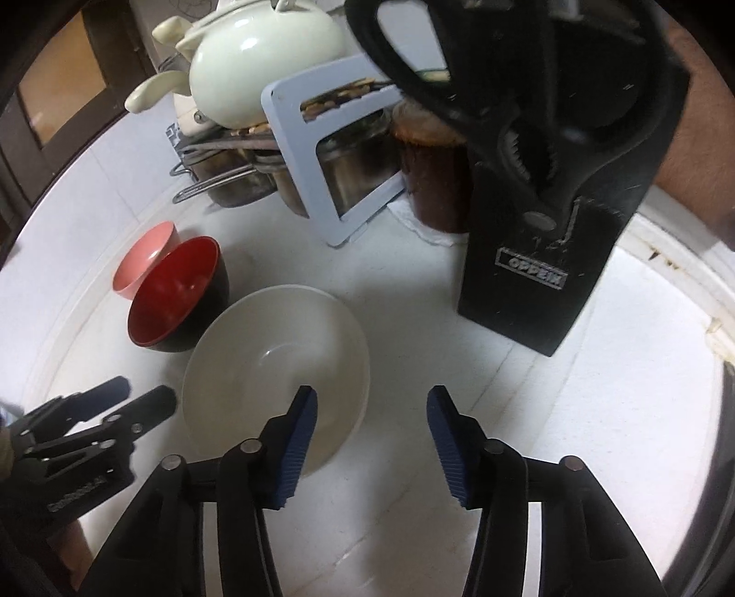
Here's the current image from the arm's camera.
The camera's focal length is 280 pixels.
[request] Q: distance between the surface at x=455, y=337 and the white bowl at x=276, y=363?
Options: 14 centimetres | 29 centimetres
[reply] 14 centimetres
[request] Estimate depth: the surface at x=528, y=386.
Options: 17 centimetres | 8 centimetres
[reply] 17 centimetres
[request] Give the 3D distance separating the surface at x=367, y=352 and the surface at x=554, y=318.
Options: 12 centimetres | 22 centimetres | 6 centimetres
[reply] 12 centimetres
